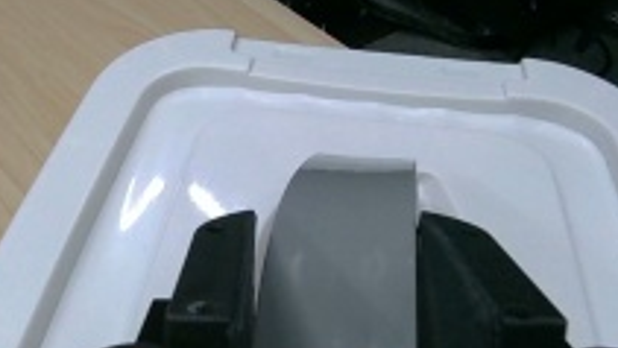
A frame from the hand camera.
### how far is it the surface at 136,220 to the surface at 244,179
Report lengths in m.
0.030 meters

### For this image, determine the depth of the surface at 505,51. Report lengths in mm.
1727 millimeters

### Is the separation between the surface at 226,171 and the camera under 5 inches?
No

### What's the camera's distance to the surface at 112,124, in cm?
17.4 centimeters

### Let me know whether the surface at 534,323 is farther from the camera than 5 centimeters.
Yes

